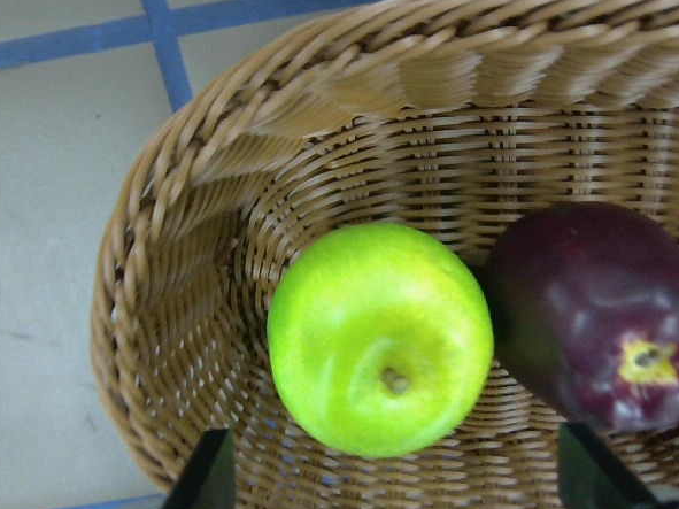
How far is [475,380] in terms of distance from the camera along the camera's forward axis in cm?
19.0

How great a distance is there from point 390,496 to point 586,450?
0.501 ft

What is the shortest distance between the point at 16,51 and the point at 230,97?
4.70 inches

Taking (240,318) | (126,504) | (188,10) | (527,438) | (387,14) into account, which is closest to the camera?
(387,14)

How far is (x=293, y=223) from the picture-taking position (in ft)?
0.764

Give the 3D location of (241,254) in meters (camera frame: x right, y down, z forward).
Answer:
(-0.043, 0.000, 0.238)

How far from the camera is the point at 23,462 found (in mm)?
291

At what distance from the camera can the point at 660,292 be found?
171 millimetres

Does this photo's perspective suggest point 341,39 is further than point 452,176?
No

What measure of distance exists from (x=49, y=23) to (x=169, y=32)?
0.152 ft

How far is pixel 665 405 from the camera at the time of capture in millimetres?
171

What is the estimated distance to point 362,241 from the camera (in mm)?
187

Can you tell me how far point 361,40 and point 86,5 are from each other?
0.124m

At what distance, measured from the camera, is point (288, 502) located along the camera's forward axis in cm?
24.3

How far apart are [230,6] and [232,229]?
89 mm

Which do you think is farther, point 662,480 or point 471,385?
point 662,480

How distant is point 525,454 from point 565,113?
0.555ft

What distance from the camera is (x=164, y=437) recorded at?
0.208m

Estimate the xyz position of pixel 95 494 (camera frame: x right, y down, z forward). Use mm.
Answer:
(-134, 133, 300)

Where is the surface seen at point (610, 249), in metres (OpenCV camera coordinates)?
(0.092, -0.002, 0.179)

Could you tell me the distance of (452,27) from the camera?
151 mm

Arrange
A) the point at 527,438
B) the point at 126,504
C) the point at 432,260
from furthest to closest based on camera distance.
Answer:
the point at 126,504 → the point at 527,438 → the point at 432,260

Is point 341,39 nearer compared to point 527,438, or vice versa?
point 341,39
